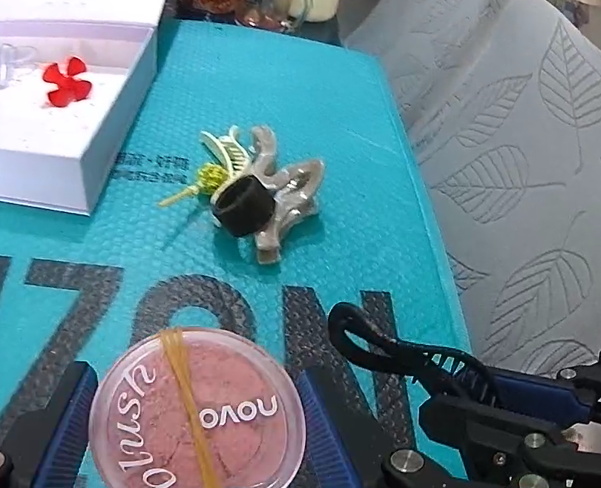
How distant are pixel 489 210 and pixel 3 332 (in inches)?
18.90

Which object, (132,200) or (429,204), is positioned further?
(429,204)

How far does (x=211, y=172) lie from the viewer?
35.1 cm

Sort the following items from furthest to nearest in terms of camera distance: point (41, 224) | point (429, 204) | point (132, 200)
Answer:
1. point (429, 204)
2. point (132, 200)
3. point (41, 224)

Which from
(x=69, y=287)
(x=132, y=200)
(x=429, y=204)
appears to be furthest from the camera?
(x=429, y=204)

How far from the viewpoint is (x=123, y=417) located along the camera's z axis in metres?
0.10

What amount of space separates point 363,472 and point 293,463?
3.4 centimetres

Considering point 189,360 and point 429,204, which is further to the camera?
point 429,204

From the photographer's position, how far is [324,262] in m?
0.35

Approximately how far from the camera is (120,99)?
1.146ft

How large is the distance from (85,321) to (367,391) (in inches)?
7.58

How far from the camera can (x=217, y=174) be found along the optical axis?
0.35 metres

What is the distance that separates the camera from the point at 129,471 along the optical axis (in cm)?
9.2

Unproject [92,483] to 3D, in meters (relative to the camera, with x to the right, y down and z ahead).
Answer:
(-0.108, 0.134, 0.206)

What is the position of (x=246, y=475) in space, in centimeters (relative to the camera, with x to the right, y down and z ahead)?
(-1.1, 5.7, 10.2)

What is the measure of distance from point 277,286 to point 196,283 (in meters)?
0.06

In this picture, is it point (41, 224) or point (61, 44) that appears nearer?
point (41, 224)

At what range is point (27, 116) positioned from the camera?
0.37 metres

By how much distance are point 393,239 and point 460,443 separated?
25.3 centimetres

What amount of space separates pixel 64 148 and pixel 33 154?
0.286ft

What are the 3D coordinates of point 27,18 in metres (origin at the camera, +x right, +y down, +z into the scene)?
(-0.288, -0.258, 0.393)

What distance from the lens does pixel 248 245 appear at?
1.121ft

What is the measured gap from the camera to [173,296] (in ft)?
0.98
